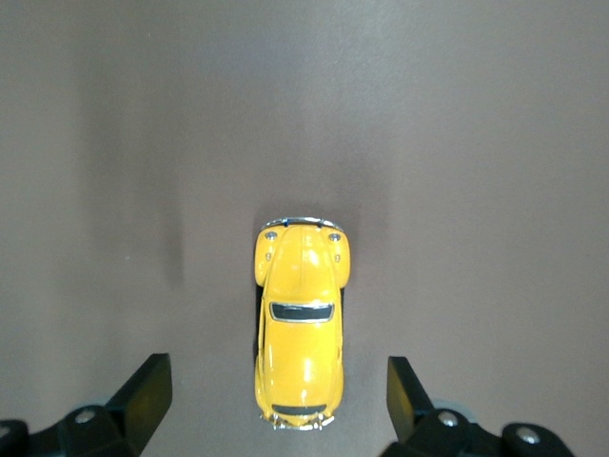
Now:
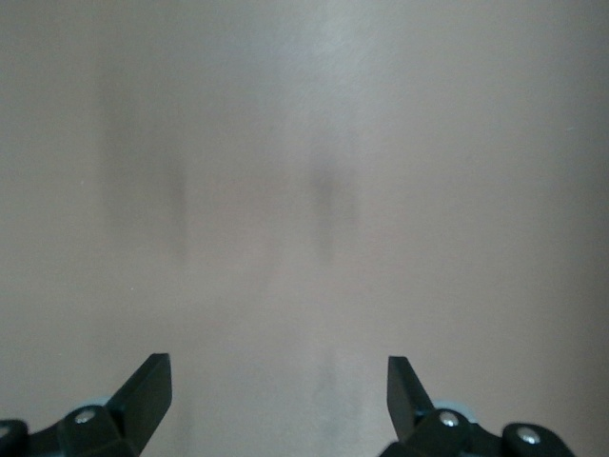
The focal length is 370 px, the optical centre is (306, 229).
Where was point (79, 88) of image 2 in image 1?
[130, 143]
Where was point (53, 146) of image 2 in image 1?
[96, 214]
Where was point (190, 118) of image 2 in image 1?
[267, 190]
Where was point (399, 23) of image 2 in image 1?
[537, 85]
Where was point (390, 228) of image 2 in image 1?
[491, 333]
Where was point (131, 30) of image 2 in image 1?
[199, 72]
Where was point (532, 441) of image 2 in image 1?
on the gripper
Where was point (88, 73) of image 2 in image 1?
[142, 125]
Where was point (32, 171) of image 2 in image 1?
[70, 244]
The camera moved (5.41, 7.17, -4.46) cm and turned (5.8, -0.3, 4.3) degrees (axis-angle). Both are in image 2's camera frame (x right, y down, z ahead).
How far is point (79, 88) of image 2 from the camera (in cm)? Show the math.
In image 1: (130, 143)
Lens distortion: small
Without the rotation = (130, 143) rotated by (-5.8, 0.3, -4.3) degrees = (131, 195)
Parallax in y = 195 − 88 = 107 px
Pixels from centre = 195 − 229 = -34 px
Depth = (focal length × move down − pixels from centre × move ahead) ÷ parallax = (370 × 7.17 − (-34) × (-4.46)) ÷ 107 = (2652.9 − 151.64) ÷ 107 = 2501.26 ÷ 107 = 23.4 cm
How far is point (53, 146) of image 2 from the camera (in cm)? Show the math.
In image 1: (96, 214)
Lens distortion: small
Without the rotation = (96, 214) rotated by (-5.8, 0.3, -4.3) degrees = (99, 267)
Parallax in y = 267 − 146 = 121 px
Pixels from centre = 267 − 229 = 38 px
Depth = (focal length × move down − pixels from centre × move ahead) ÷ parallax = (370 × 7.17 − 38 × (-4.46)) ÷ 121 = (2652.9 − (-169.48)) ÷ 121 = 2822.38 ÷ 121 = 23.3 cm
